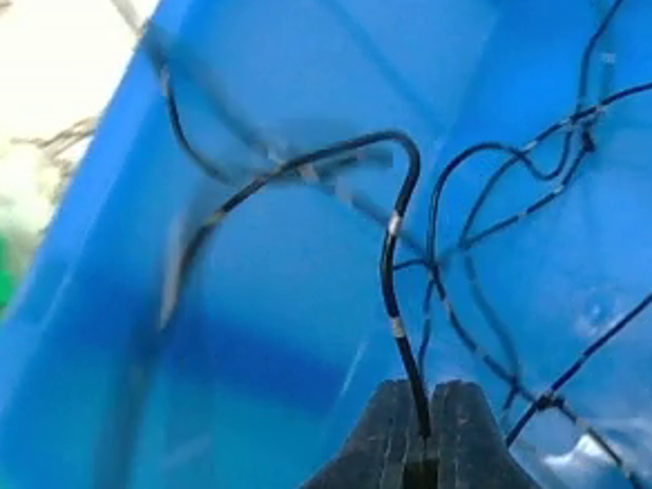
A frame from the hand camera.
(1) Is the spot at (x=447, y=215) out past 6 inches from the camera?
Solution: Yes.
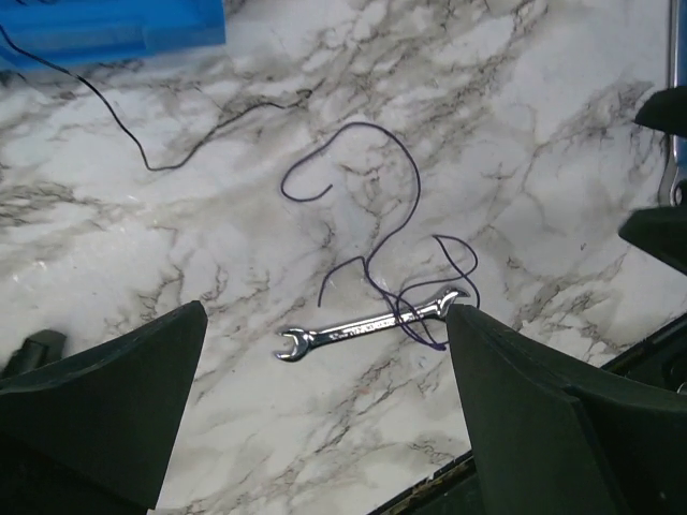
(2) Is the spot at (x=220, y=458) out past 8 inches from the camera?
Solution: Yes.
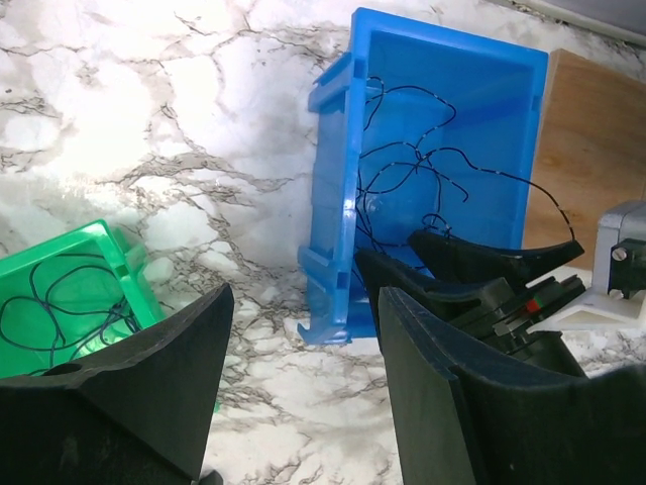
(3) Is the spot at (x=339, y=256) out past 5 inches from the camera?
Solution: Yes.
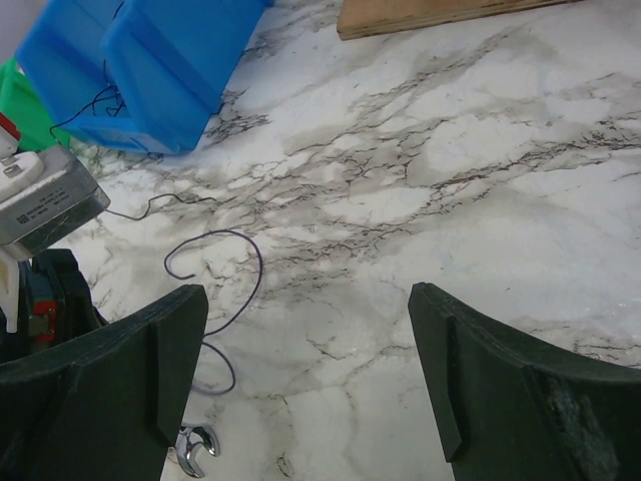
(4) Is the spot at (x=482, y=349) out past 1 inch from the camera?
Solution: Yes.
